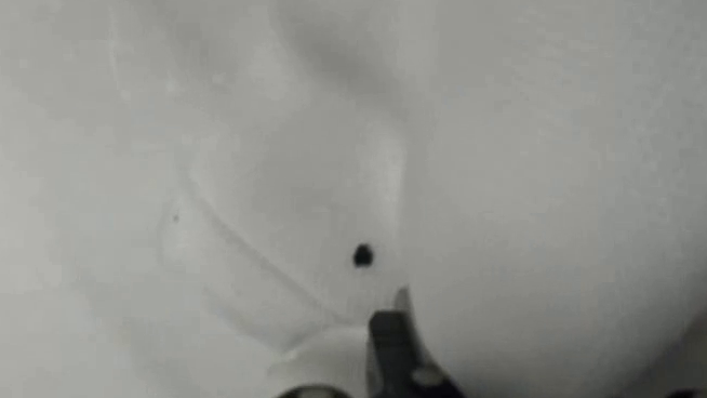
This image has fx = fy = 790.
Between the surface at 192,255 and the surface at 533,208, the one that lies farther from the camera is the surface at 192,255.
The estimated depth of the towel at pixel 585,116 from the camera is 123 millimeters.
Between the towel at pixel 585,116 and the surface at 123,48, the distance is 109 millimeters.
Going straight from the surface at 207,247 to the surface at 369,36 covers 62 millimeters.
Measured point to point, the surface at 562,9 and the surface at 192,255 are 103 millimeters apart.
